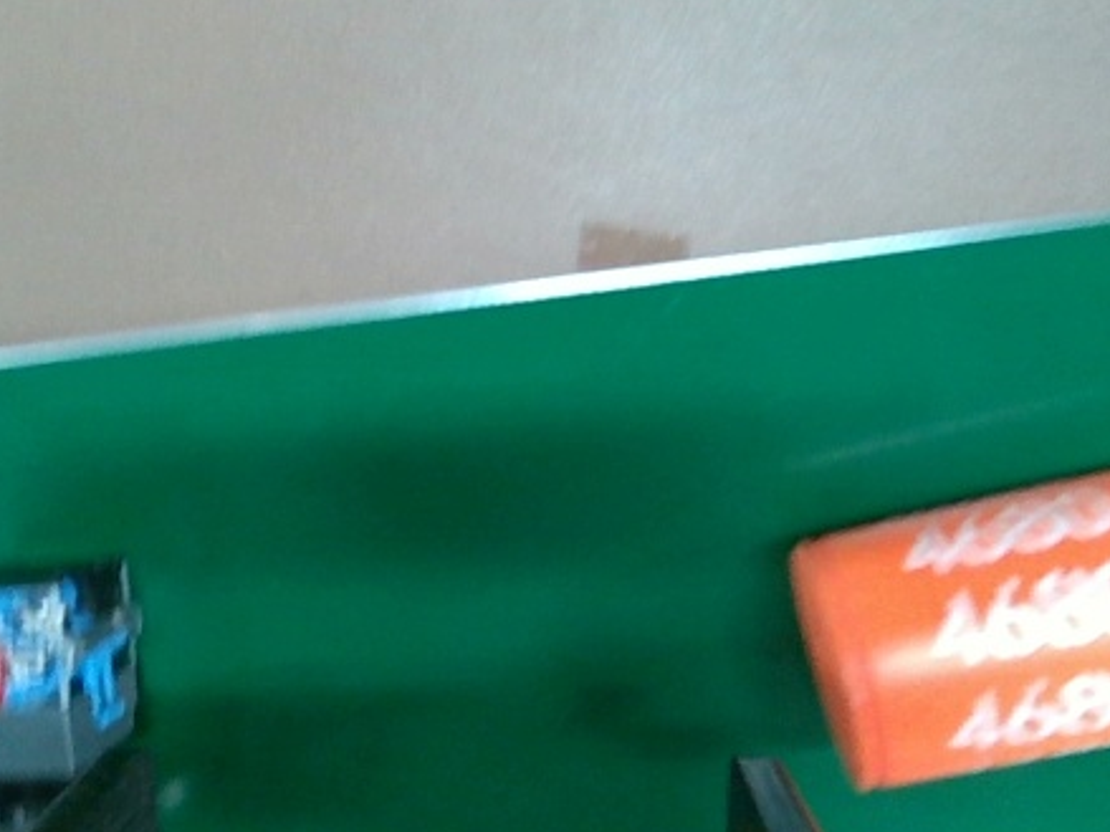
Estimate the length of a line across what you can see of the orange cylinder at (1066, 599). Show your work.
Real size ≈ 4.7 cm
Endpoints: (1045, 487), (1095, 748)
Apparent size = √((1095 − 1045)² + (748 − 487)²) = 266 px
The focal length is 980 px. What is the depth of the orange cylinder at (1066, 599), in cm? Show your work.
Depth = focal length × real size / apparent size = 980 × 4.7 / 266 = 17.3 cm
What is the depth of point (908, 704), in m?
0.17
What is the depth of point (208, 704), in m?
0.21
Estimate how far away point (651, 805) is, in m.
0.21
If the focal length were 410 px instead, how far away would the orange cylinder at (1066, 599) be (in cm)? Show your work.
Depth = focal length × real size / apparent size = 410 × 4.7 / 266 = 7.2 cm
